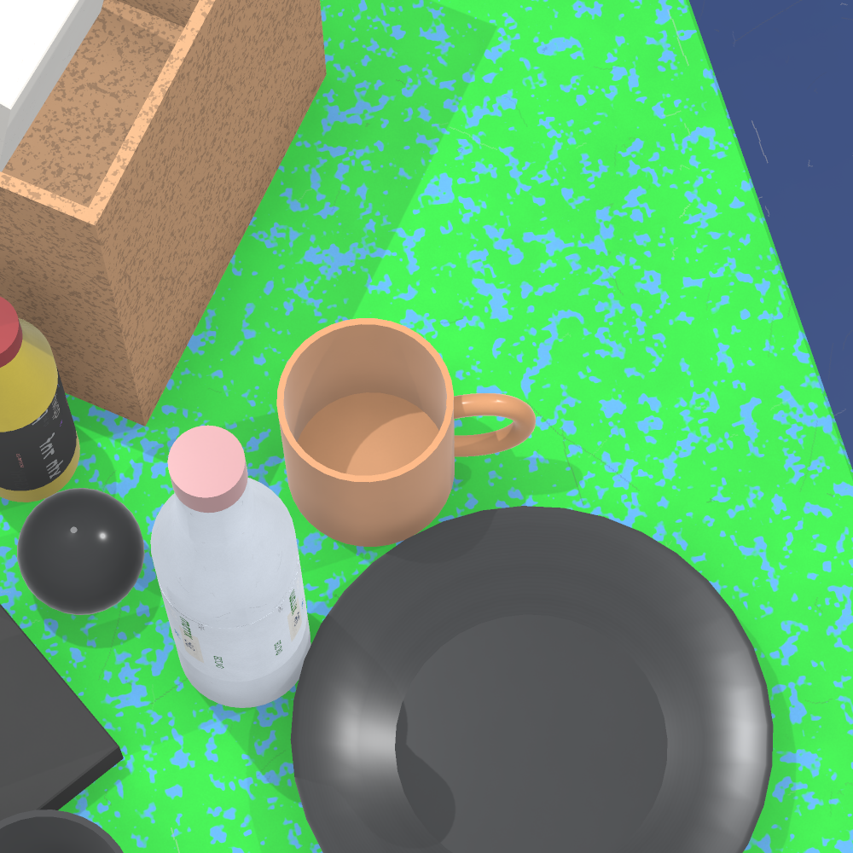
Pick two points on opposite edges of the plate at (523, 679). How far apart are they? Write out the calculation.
True size ≈ 20.6 cm
Edges: (298, 679), (764, 679)
Size in the image = 764 − 298 = 466 px
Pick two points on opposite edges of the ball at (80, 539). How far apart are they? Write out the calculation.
True size ≈ 5.6 cm
Edges: (80, 488), (80, 614)
Size in the image = 614 − 488 = 126 px
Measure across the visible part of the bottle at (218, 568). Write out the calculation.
True size ≈ 5.8 cm
Edges: (158, 583), (297, 549)
Size in the image = √((297 − 158)² + (583 − 549)²) = 143 px
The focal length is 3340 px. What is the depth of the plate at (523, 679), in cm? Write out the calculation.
Distance = focal length × true size ÷ size in the image = 3340 × 20.6 ÷ 466 = 147.6 cm
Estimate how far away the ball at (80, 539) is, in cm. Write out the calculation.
Distance = focal length × true size ÷ size in the image = 3340 × 5.6 ÷ 126 = 148.4 cm
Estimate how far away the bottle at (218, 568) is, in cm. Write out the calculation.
Distance = focal length × true size ÷ size in the image = 3340 × 5.8 ÷ 143 = 135.5 cm
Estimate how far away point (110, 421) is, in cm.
154.9
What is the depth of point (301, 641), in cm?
146.8
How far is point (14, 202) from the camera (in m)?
1.360
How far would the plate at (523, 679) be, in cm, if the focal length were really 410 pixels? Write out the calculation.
Distance = focal length × true size ÷ size in the image = 410 × 20.6 ÷ 466 = 18.1 cm
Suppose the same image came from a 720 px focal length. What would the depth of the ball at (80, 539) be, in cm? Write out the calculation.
Distance = focal length × true size ÷ size in the image = 720 × 5.6 ÷ 126 = 32.0 cm
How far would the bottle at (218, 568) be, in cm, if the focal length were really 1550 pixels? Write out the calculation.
Distance = focal length × true size ÷ size in the image = 1550 × 5.8 ÷ 143 = 62.9 cm
